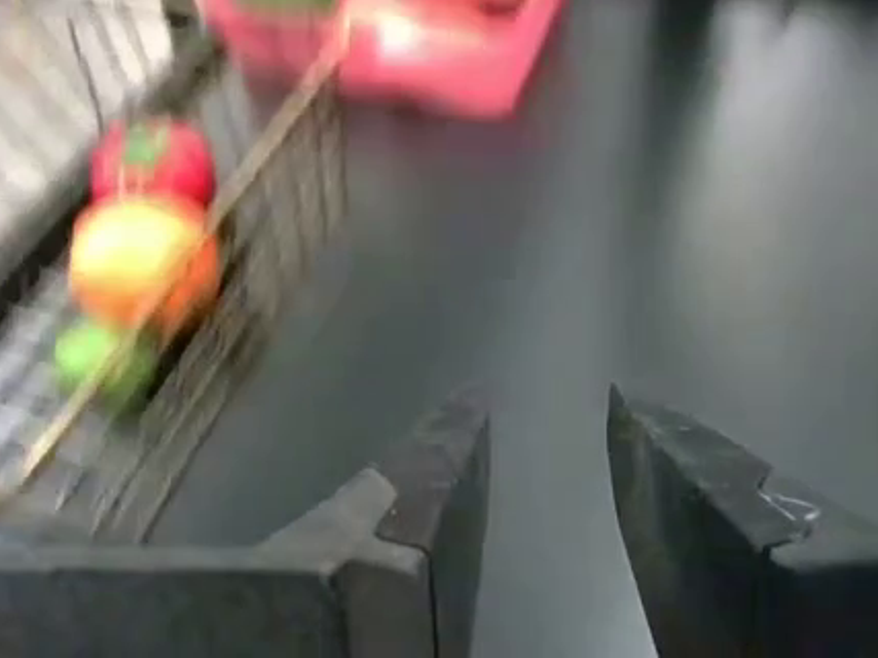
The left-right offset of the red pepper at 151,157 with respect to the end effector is 209 mm to the left.
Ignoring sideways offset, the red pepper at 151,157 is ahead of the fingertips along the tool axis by 294 mm.
